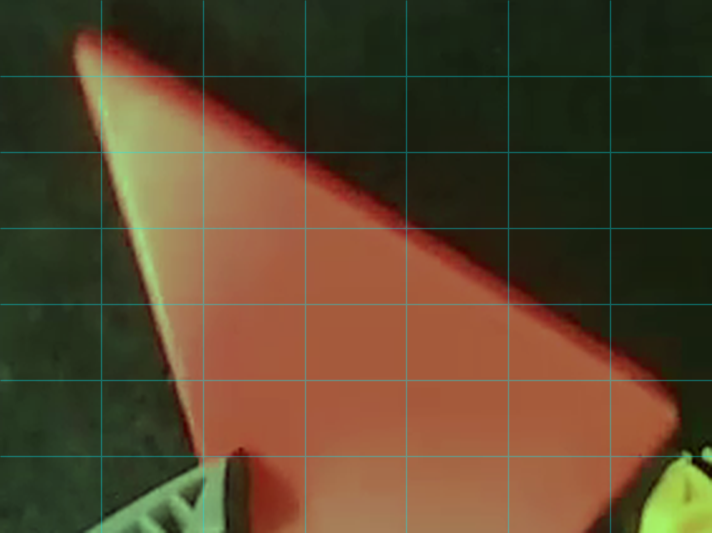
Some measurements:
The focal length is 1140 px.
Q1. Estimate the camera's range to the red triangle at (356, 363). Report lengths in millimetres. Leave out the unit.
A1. 108

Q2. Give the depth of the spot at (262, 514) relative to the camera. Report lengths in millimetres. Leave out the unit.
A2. 114

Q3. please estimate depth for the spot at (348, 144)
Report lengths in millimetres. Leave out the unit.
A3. 107

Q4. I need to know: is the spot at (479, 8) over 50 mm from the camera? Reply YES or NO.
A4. YES

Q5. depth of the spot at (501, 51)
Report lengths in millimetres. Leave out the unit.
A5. 105

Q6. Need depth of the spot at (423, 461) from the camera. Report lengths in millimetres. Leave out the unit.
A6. 112

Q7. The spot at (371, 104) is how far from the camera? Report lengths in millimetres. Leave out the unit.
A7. 106

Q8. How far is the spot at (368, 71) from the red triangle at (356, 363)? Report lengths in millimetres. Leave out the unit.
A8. 27

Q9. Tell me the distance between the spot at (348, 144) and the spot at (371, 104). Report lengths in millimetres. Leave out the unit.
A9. 4

